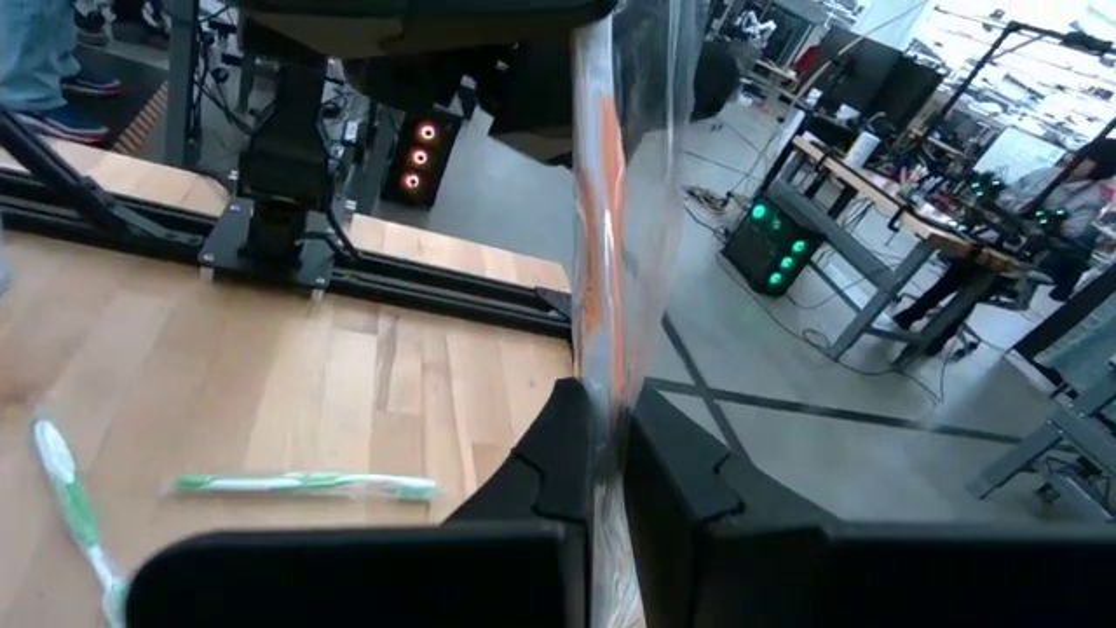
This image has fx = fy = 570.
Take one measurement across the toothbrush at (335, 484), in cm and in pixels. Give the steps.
True size ≈ 18.7 cm
Endpoints: (177, 478), (434, 489)
Size in pixels = √((434 - 177)² + (489 - 478)²) = 257 px
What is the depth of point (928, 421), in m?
3.06
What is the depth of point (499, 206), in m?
3.03
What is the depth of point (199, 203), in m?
0.66
